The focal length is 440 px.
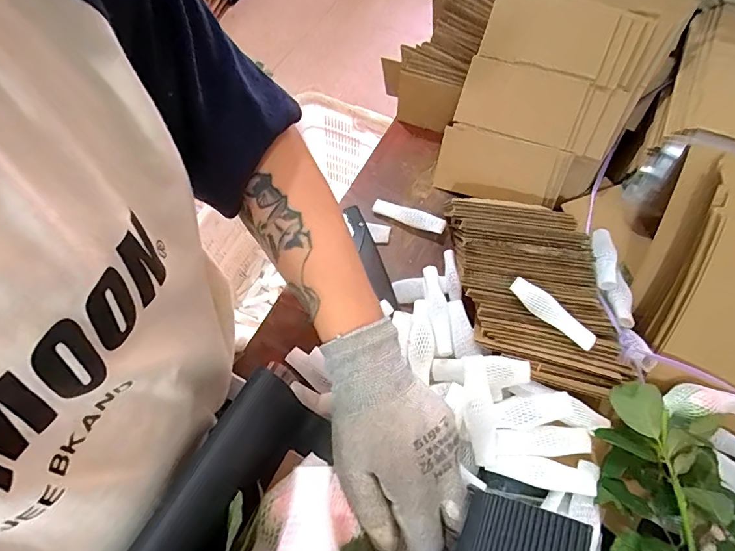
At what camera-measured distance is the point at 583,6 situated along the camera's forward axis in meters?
0.519

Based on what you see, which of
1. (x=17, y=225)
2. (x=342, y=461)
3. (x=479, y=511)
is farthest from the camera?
(x=342, y=461)

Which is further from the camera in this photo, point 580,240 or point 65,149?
point 580,240

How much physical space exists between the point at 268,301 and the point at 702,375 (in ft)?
3.741

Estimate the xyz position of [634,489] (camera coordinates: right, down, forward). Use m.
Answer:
(0.239, 0.191, 0.392)

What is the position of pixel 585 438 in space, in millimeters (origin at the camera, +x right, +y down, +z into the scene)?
(198, 148, 399)

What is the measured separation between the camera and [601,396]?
409 millimetres

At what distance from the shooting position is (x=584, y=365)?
1.370 ft

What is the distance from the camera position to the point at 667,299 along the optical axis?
428 millimetres

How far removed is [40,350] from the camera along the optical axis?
17.7 cm

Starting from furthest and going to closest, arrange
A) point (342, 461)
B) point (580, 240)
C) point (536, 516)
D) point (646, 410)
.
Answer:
point (580, 240) > point (646, 410) > point (342, 461) > point (536, 516)

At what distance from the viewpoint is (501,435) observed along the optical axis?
0.399 m

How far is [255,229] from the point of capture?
34.2cm

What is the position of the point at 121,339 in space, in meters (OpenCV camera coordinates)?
(-0.118, 0.030, 0.218)

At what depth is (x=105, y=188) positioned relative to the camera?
0.190 metres

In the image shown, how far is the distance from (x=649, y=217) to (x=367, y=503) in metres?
0.452

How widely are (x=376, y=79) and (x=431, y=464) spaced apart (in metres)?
2.339

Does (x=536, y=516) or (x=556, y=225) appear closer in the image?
(x=536, y=516)

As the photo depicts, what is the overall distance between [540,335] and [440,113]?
31.4 centimetres

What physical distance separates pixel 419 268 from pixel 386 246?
49 mm

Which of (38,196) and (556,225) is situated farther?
(556,225)

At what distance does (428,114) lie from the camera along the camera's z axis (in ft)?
1.918

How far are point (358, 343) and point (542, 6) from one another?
1.828 ft
